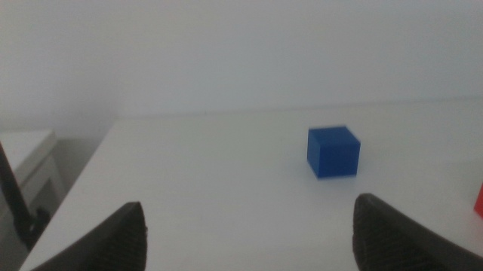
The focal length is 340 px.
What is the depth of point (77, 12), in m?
0.541
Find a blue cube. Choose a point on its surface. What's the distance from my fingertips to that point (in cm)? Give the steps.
Where the fingertips would meet: pixel (252, 224), depth ≈ 11.9 cm
Blue cube: pixel (333, 151), depth ≈ 42.4 cm
Forward = object depth − fingertip depth = 42.4 − 11.9 = 30.5 cm
Right of the fingertips ≈ 11.0 cm
Down from the fingertips ≈ -1.1 cm
Straight-line distance = √(forward² + right² + down²) = √(30.5² + 11.0² + (-1.1)²) = 32.4 cm
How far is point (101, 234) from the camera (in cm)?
9.2
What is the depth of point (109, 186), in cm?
44.9
